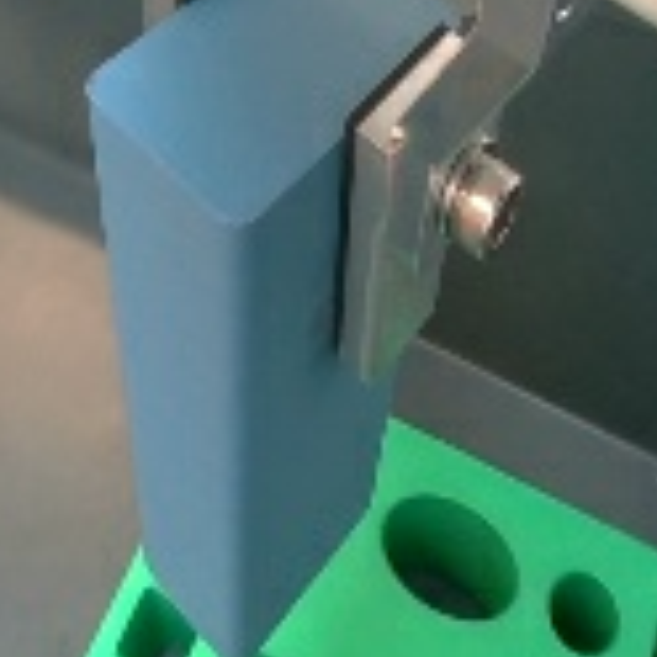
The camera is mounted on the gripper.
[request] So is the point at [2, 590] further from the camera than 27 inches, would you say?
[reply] No
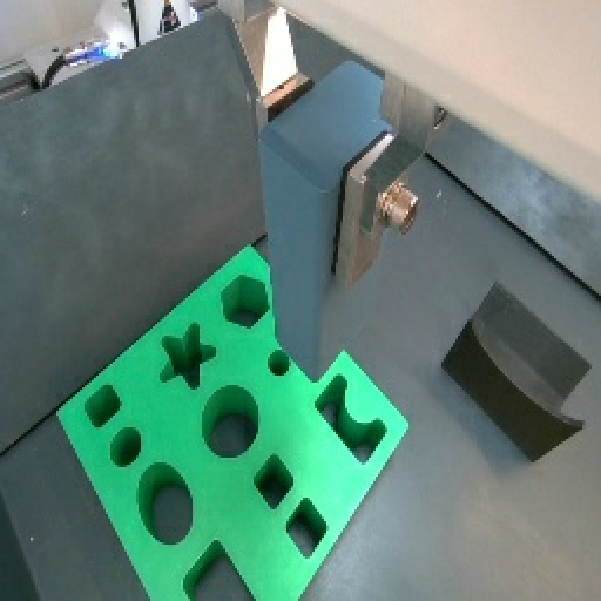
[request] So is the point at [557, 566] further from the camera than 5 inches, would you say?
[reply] Yes
